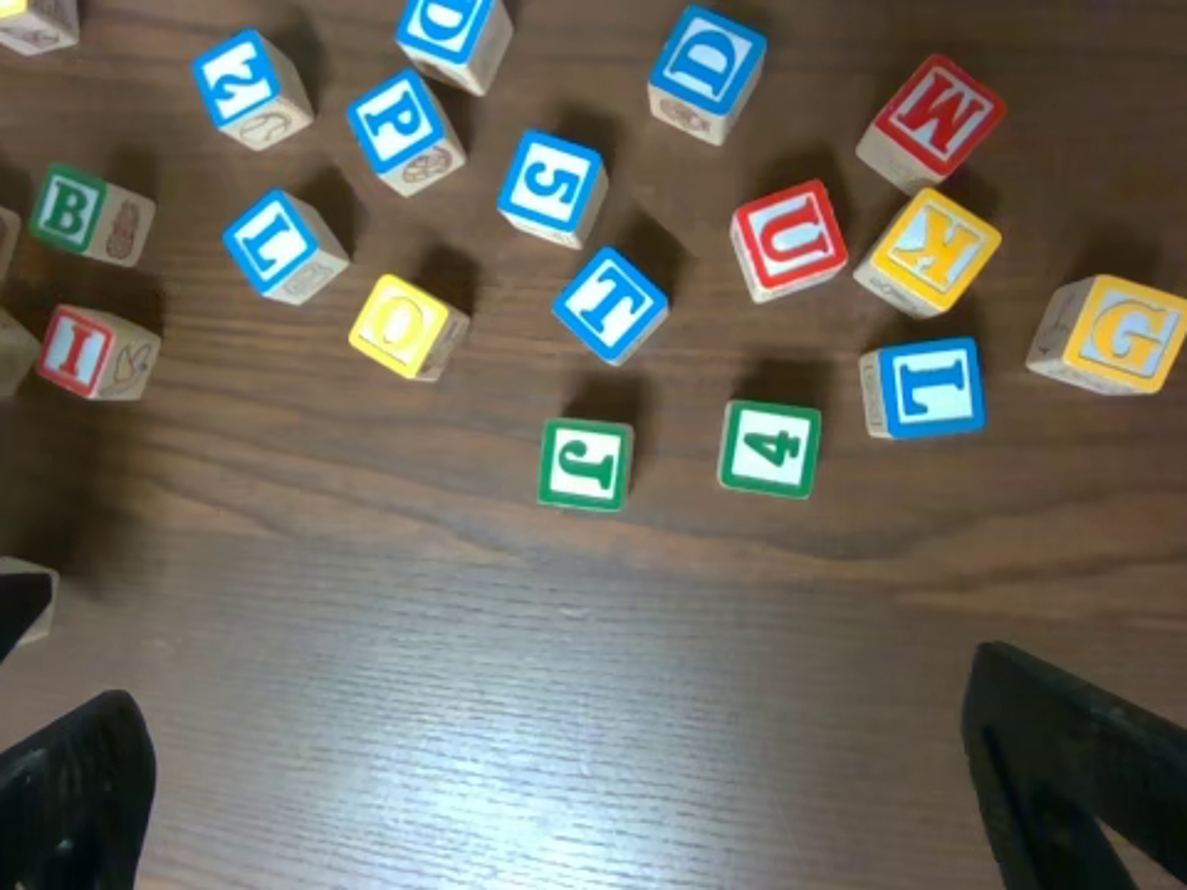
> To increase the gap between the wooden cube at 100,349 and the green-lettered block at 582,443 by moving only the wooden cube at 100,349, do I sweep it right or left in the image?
left
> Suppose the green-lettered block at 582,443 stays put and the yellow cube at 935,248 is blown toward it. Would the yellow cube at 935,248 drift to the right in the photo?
no
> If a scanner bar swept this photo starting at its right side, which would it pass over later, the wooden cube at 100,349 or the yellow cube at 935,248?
the wooden cube
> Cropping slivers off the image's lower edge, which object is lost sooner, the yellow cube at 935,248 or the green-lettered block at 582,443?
the green-lettered block
